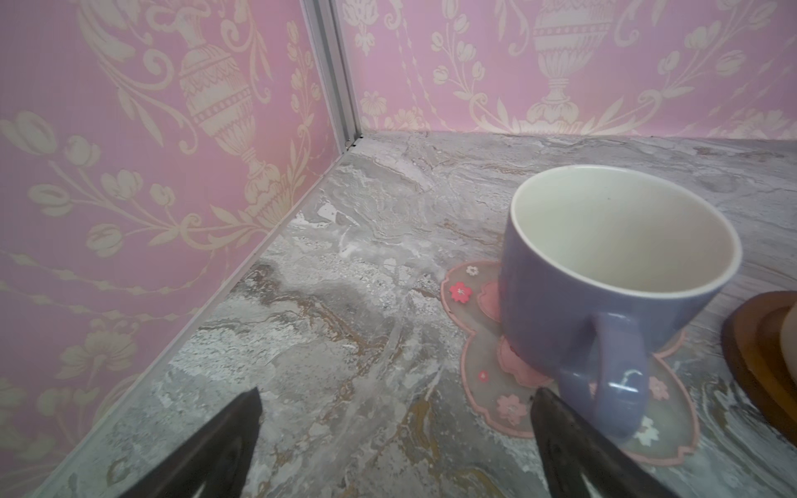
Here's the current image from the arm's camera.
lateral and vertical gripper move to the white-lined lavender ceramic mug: right by 14.0 cm / up by 0.8 cm
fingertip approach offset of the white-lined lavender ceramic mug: 8.5 cm
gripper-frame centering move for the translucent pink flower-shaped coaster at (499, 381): right by 6.4 cm / down by 5.7 cm
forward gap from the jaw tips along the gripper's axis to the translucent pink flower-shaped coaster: 5.4 cm
